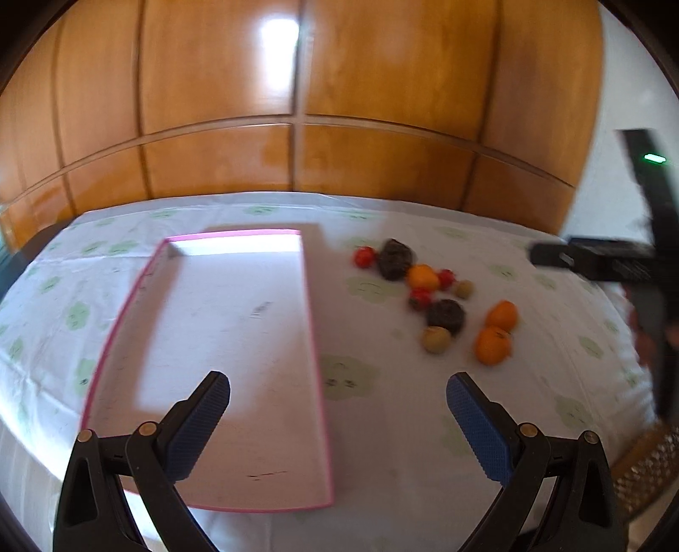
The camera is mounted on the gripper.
What's the range from the camera to the spot at pixel (453, 148) (meters)? Number only.
Answer:
0.447
Depth-wise, which is further back, the spot at pixel (377, 74) or the pink tray at (316, 361)?
Answer:
spot at pixel (377, 74)
Is the spot at pixel (454, 188) less than 1 m away from where the picture was taken? Yes or no?
Answer:
Yes
Pick the farther one: the spot at pixel (265, 257) or the spot at pixel (284, 350).
Answer:
spot at pixel (265, 257)
How far away does the spot at pixel (376, 345) sit from the point where this was shot (meters)? Number only.
Answer:
0.237
I want to know how far the spot at pixel (257, 321) is from the camera. Use meters. Number only.
Answer:
0.239
